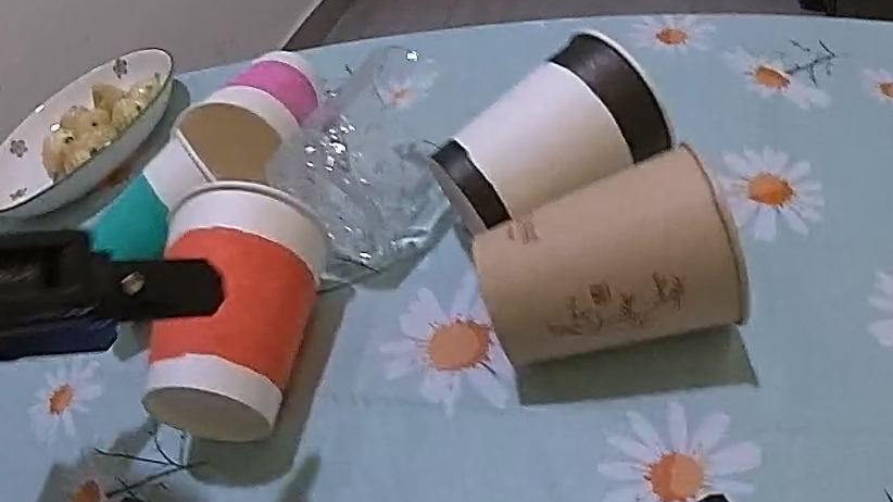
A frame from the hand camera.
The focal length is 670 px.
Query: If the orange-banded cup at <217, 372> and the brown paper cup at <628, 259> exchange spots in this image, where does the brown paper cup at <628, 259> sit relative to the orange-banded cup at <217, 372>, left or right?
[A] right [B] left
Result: [B] left
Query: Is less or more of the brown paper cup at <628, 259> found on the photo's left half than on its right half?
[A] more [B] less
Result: [B] less
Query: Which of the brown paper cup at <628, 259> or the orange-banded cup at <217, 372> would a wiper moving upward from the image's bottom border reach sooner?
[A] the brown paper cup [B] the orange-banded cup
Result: [B] the orange-banded cup
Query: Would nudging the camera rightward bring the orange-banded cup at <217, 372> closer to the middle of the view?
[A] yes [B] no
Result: [B] no
